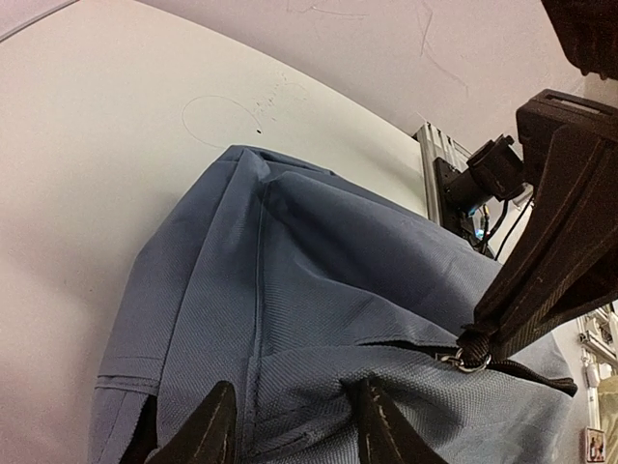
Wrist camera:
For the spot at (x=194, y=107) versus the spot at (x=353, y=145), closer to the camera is the spot at (x=194, y=107).
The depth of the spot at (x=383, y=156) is 0.509m.
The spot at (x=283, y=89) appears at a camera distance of 0.485m.
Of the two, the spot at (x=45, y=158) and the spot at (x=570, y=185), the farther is the spot at (x=45, y=158).
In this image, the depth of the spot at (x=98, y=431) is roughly 0.110m.
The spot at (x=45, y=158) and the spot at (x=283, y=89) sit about 0.354m from each other.
